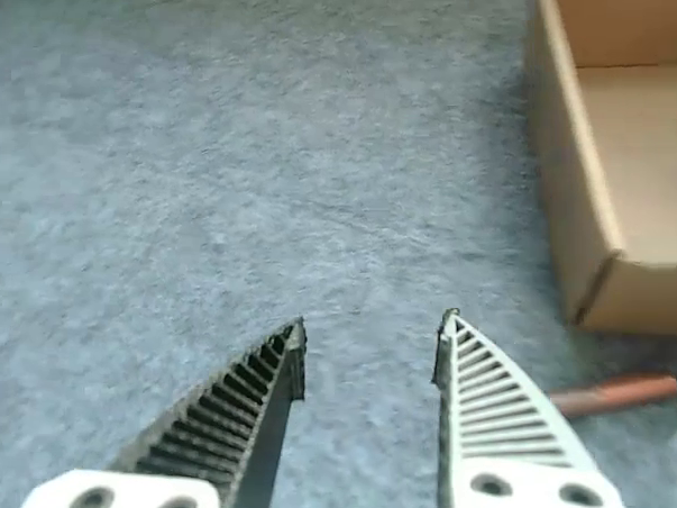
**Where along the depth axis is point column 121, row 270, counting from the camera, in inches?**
9.2 inches.

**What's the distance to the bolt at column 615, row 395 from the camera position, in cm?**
16.8 centimeters.

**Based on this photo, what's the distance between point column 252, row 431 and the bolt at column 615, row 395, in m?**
0.131 meters.

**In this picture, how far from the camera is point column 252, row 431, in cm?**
9.4 centimeters.

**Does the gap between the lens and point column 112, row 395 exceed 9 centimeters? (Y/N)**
Y.

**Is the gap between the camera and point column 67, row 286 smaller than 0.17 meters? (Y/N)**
N.

